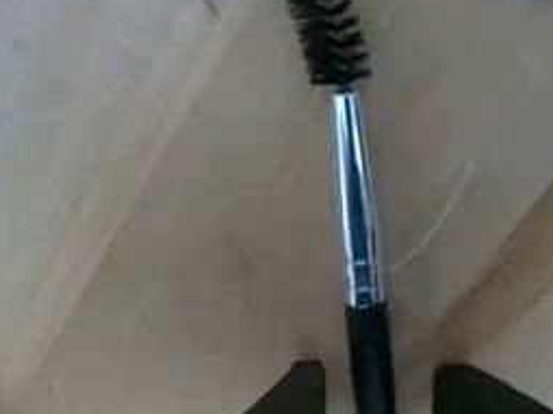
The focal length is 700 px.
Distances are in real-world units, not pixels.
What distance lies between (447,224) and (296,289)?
0.02 metres

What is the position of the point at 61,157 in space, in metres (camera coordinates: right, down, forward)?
(-0.028, -0.006, 0.094)

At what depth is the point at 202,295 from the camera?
0.319 ft

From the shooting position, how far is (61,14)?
0.09 metres

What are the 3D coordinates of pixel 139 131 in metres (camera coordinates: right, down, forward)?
(-0.017, -0.010, 0.092)

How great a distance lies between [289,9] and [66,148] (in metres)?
0.03

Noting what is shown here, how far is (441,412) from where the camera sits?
0.10m

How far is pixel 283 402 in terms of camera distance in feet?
0.28

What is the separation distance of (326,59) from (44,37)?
35mm

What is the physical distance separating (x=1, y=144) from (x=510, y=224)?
0.07 meters

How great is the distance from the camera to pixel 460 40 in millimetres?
84

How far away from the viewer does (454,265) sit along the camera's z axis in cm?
9.3

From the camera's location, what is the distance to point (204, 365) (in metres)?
0.10

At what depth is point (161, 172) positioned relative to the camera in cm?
9.3

